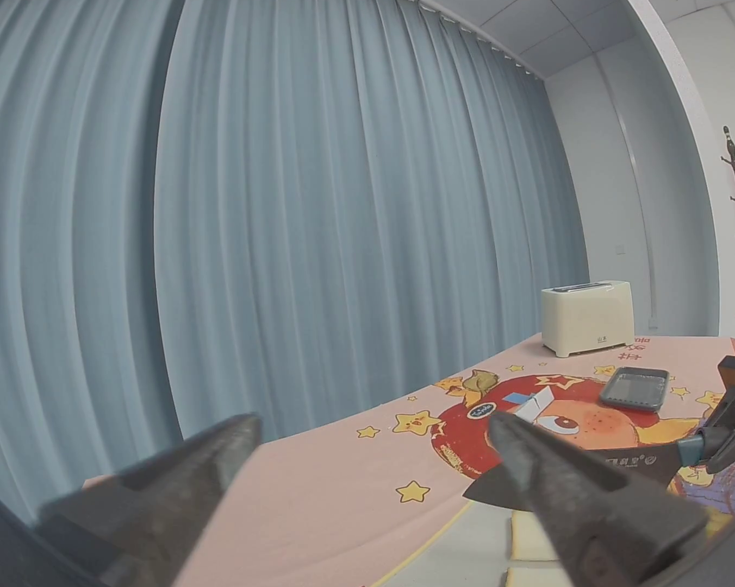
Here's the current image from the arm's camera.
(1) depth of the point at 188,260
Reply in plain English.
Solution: The camera sees the point at 188,260 at a depth of 78.0 centimeters.
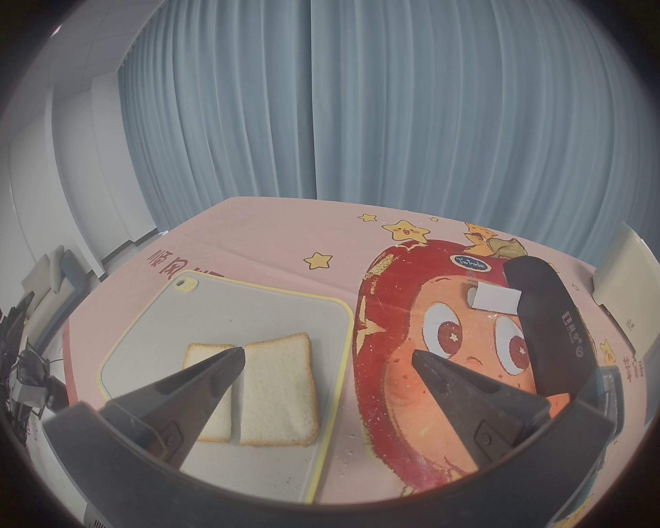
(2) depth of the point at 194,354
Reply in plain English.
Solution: The camera sees the point at 194,354 at a depth of 11.9 centimeters.
